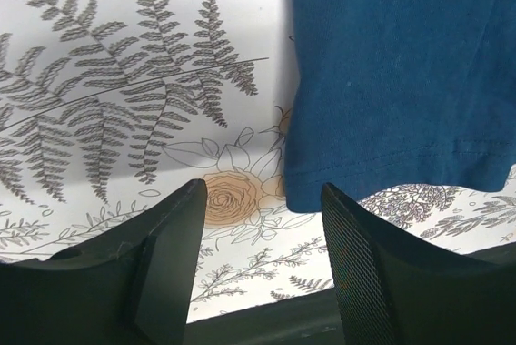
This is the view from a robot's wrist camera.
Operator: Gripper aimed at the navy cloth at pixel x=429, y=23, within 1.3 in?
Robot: No.
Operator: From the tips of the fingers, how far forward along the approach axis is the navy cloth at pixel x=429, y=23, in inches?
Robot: About 1.8 in.
